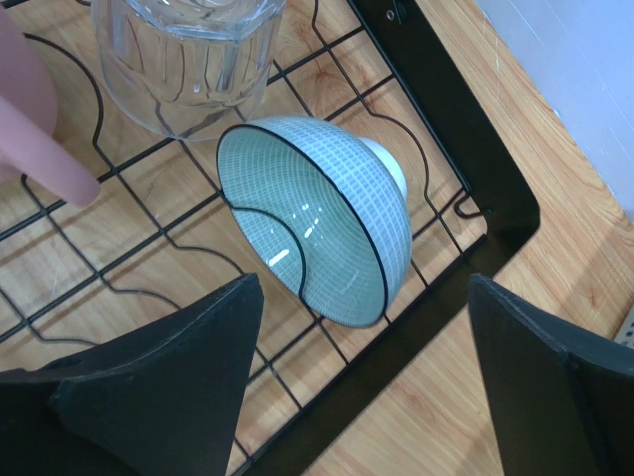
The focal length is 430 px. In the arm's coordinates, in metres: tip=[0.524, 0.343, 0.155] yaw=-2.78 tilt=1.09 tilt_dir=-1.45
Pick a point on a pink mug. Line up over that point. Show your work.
Pink mug: pixel (4, 108)
Where the gripper would land: (289, 293)
Offset right in the image ≈ -0.114 m
Offset up in the image ≈ 0.055 m
Image right, in the arm's axes = (cos(yaw), sin(yaw)) = (cos(-2.78), sin(-2.78)) = (-0.935, -0.354)
Image up, in the arm's axes = (-sin(yaw), cos(yaw)) = (0.354, -0.935)
Move = offset right × image right + offset up × image up = -0.114 × (-0.935, -0.354) + 0.055 × (0.354, -0.935) = (0.126, -0.011) m
New position = tip + move = (0.524, 0.343) + (0.126, -0.011) = (0.650, 0.332) m
Distance to move = √(0.126² + (-0.011)²) = 0.126 m
Lined up to begin with (within 0.02 m)? 0.126 ≥ 0.02, so no
